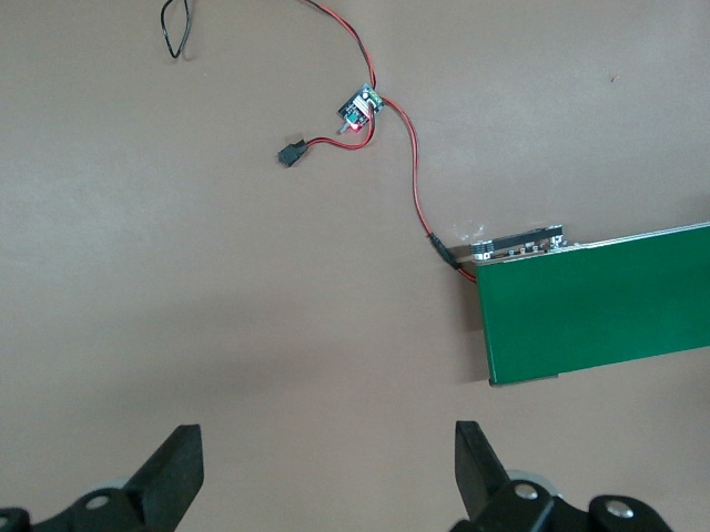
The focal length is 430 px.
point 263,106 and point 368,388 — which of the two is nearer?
point 263,106

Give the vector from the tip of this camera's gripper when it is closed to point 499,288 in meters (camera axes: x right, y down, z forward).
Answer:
(0.177, -0.041, 0.342)

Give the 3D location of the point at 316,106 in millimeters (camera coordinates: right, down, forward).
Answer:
(-52, -205, 537)

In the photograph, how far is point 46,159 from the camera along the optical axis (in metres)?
0.539

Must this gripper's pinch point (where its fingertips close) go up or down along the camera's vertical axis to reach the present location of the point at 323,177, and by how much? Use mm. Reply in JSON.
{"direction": "up", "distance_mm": 181}

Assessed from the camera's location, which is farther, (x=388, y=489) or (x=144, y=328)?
(x=388, y=489)

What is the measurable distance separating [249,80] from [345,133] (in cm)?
13.6

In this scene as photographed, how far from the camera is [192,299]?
1.866 feet

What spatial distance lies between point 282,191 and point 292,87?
5.08 inches

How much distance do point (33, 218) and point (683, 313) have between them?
81.6 centimetres

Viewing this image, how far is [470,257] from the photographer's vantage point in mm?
568

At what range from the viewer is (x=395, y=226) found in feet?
1.839

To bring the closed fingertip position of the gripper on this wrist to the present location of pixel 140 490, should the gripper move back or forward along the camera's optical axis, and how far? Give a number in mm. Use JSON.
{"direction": "back", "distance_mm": 51}

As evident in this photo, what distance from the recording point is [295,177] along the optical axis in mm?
549

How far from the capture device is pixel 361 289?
1.875 ft

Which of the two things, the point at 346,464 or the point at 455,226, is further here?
the point at 346,464

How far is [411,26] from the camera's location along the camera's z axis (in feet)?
1.721

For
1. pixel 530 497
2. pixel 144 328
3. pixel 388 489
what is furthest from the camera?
pixel 388 489

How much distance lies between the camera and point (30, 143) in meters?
0.536

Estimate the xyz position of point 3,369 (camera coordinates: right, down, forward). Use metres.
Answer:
(-0.480, 0.134, 0.577)

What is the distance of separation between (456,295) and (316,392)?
0.232 meters

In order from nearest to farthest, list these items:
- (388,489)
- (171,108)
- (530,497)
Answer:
(530,497), (171,108), (388,489)

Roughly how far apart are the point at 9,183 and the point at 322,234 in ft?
1.321

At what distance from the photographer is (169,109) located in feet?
1.750

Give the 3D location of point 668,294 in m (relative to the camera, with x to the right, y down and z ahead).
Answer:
(0.367, 0.028, 0.505)

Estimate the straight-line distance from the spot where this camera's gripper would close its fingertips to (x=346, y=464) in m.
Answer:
0.491

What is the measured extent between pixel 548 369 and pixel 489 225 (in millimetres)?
193
